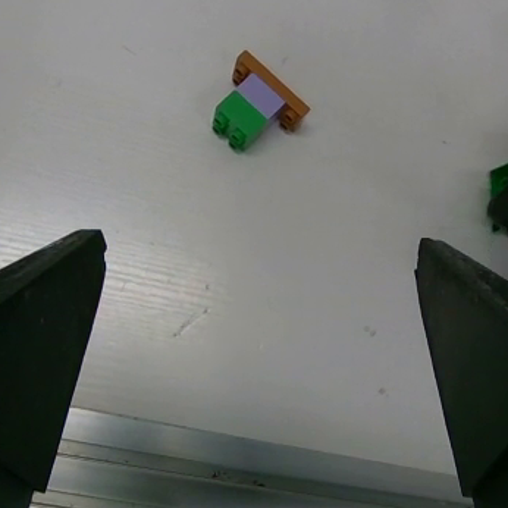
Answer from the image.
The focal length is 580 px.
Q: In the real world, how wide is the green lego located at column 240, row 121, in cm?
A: 3.4
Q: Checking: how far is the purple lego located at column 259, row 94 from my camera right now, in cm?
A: 40.0
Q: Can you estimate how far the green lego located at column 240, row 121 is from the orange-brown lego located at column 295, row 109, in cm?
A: 4.1
